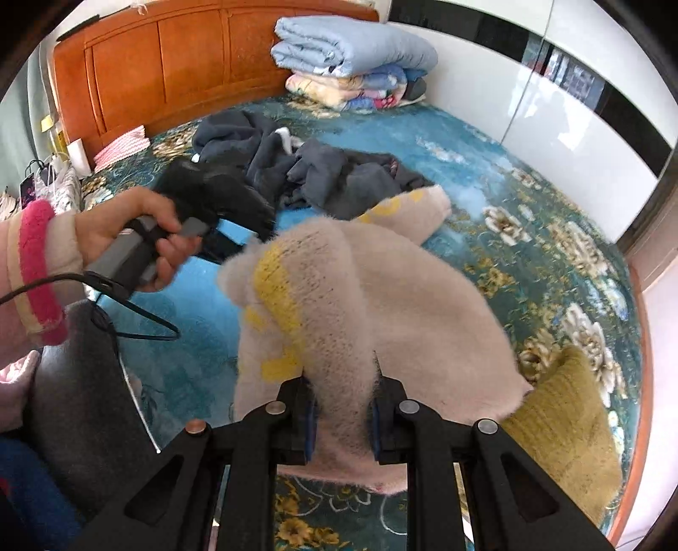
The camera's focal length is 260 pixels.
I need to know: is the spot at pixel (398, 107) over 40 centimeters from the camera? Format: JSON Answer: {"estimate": true}
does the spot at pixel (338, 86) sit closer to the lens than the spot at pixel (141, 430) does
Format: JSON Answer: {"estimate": false}
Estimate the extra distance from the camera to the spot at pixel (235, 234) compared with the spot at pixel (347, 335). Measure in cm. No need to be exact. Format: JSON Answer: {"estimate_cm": 34}
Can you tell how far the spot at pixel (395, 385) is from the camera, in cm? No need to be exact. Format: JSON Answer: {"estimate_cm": 9}
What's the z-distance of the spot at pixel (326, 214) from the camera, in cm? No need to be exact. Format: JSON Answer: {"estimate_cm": 48}
